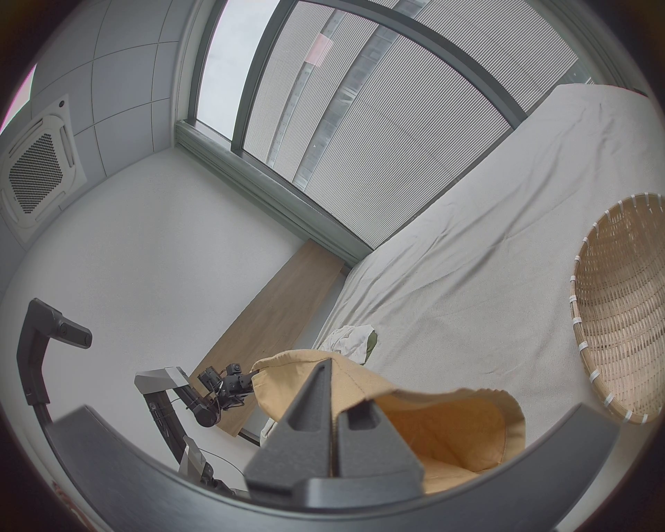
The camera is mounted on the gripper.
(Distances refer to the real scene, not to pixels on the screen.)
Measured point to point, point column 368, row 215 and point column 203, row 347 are 1456 mm apart.
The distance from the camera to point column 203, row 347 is 876 mm.
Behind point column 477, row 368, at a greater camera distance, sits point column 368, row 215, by 1123 mm.
